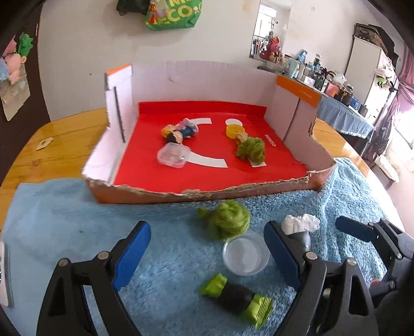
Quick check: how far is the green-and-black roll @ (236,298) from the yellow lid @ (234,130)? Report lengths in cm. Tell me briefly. approx 22.7 cm
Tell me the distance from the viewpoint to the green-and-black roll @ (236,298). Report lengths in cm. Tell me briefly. Roughly 8.7 cm from the viewpoint.
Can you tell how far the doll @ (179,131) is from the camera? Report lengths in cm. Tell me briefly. The depth is 22.0 cm.
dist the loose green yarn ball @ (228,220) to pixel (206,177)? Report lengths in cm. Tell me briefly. roughly 7.8 cm
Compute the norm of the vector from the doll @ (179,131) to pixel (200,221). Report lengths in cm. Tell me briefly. Approximately 13.1 cm.
